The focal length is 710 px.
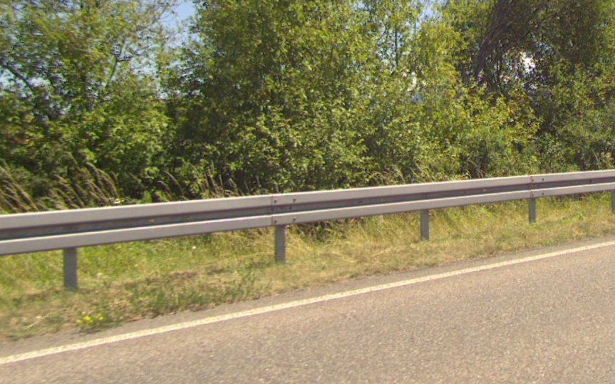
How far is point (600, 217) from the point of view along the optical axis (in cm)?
959

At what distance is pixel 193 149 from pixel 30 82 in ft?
8.31

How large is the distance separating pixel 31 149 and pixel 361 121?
4.66 meters

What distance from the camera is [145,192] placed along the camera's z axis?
10.8 m

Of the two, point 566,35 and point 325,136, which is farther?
point 566,35

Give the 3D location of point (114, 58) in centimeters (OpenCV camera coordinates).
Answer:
(-289, -197, 1106)

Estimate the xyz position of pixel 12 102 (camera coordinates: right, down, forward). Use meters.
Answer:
(-3.79, -1.15, 9.72)

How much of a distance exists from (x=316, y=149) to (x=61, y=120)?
3.42m

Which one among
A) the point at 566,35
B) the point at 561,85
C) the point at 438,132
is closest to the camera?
the point at 438,132

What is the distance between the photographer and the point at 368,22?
1357cm

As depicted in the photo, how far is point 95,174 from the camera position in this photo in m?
10.4

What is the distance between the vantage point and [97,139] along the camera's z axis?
10.3m

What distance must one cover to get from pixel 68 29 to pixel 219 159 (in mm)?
2689

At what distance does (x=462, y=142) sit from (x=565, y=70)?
188 inches

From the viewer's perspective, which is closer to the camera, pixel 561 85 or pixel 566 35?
pixel 561 85

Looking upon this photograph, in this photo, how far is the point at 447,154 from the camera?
39.8 ft

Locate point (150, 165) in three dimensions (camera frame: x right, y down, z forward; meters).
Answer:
(-2.51, -0.43, 11.96)

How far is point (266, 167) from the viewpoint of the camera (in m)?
11.5

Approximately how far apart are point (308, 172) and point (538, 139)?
7.34 meters

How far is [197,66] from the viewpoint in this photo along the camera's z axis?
11.3 m

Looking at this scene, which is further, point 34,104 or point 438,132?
point 438,132

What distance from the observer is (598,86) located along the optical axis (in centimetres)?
1712

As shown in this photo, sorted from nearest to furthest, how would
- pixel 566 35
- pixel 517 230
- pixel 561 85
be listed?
pixel 517 230, pixel 561 85, pixel 566 35
